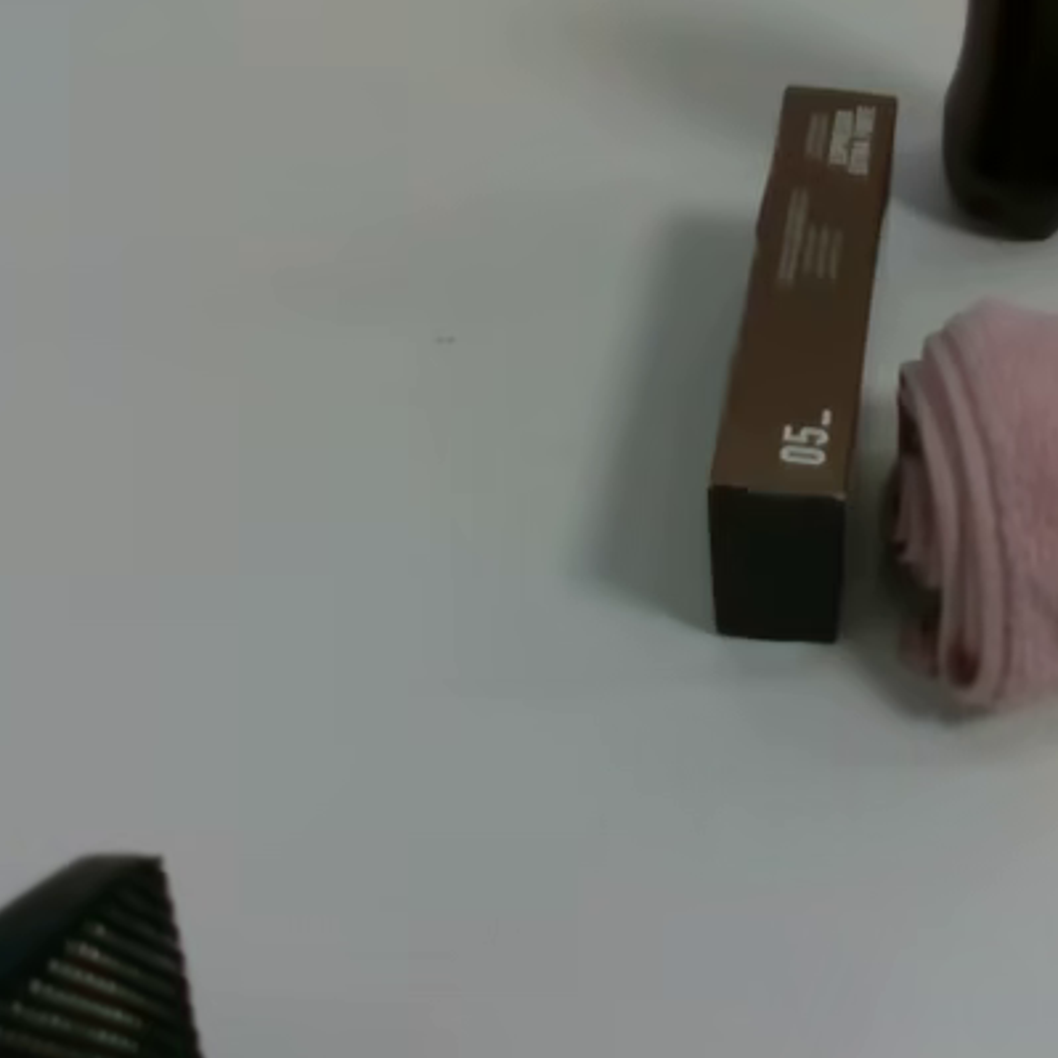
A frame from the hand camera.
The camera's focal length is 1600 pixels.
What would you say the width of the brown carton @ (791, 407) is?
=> 1.2 inches
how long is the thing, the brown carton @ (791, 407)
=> 6.2 inches
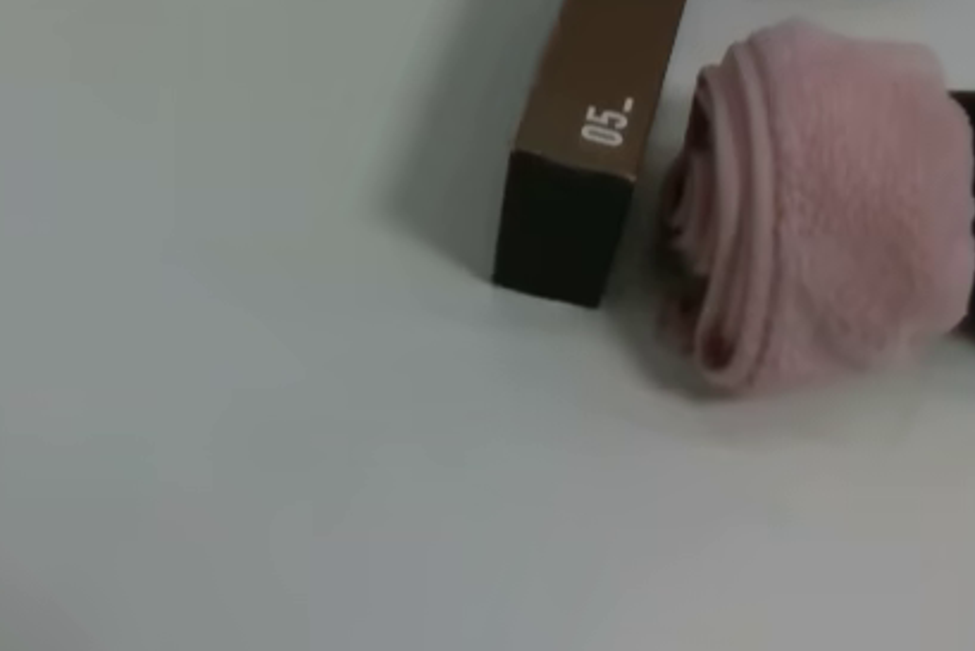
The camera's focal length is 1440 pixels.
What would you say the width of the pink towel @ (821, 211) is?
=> 3.1 inches
